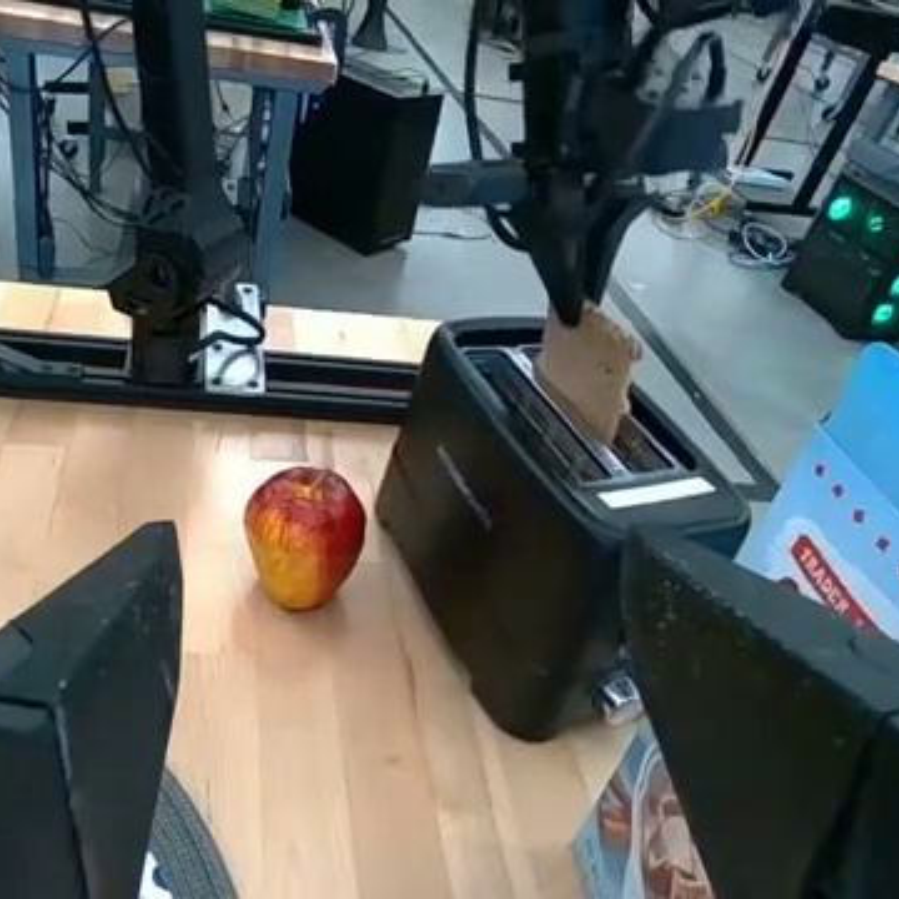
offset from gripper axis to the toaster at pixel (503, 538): right: 90 mm, then down: 161 mm
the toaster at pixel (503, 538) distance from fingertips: 378 mm
